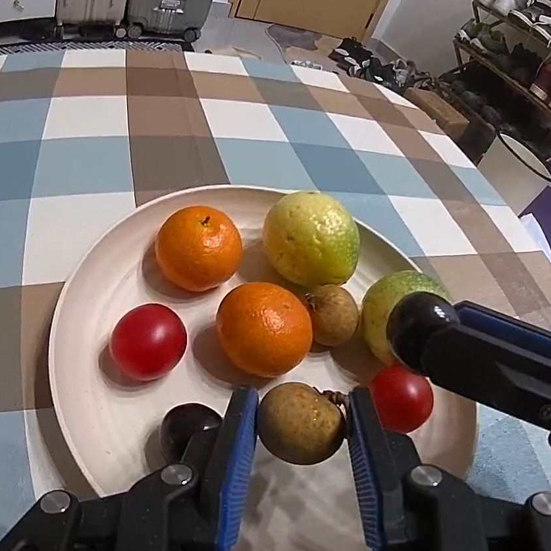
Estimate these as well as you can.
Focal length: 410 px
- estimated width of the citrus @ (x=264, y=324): 46 millimetres
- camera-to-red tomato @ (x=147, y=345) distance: 169 millimetres
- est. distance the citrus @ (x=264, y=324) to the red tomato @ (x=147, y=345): 55 millimetres
